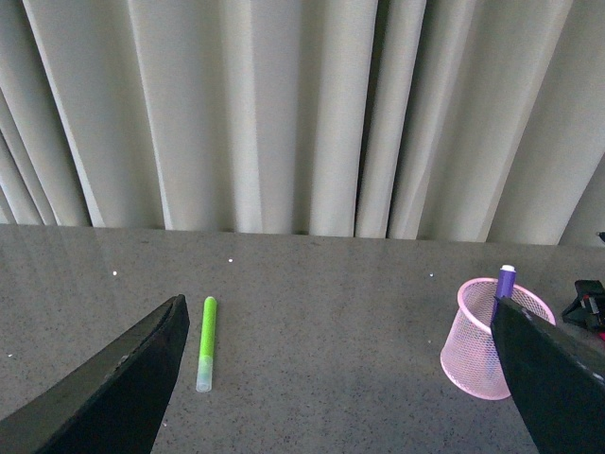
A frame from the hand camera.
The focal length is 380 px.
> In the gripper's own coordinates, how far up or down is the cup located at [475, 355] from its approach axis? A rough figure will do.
23 centimeters down
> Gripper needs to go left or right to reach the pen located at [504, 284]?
right
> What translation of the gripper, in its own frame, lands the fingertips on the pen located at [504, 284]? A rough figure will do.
20 centimeters right; 18 centimeters down; 24 centimeters forward
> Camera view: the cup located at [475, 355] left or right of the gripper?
right
